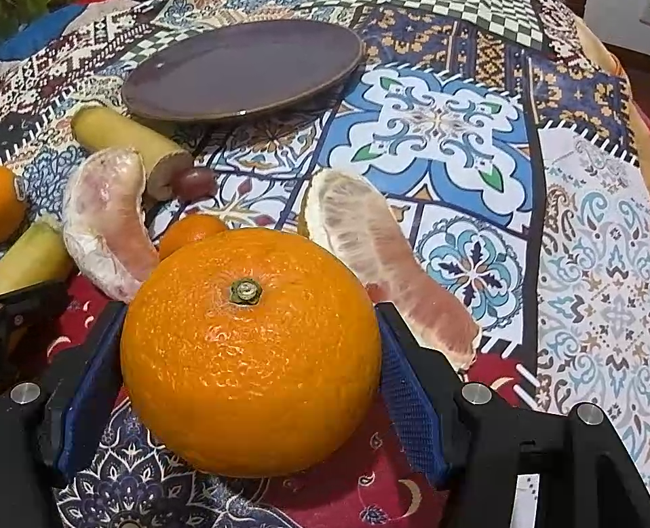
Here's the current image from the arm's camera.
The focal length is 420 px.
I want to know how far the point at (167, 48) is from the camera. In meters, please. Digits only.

0.33

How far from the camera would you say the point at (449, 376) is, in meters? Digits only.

0.09

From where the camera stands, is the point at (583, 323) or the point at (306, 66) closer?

point at (583, 323)

